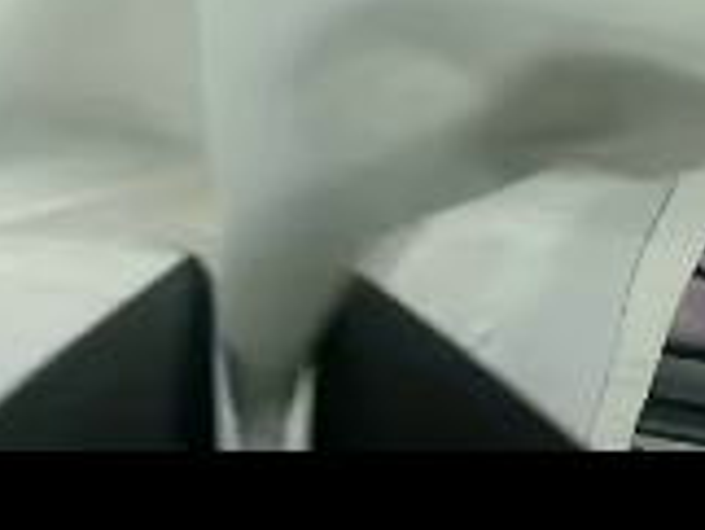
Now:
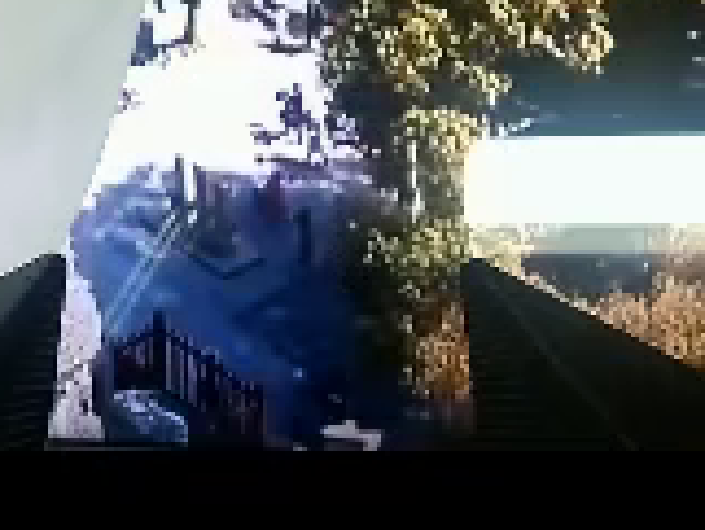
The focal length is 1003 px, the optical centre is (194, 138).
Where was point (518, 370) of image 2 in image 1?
on the gripper
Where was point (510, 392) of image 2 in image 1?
on the gripper
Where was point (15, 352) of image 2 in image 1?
on the gripper
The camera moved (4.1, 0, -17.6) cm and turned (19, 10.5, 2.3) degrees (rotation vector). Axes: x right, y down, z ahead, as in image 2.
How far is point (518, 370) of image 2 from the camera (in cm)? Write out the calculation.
Same point in image 1: it moves with the camera, so can't triangulate
Estimated depth ~ 14.4 cm
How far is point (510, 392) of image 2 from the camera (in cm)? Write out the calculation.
Same point in image 1: it moves with the camera, so can't triangulate
Estimated depth ~ 15.2 cm
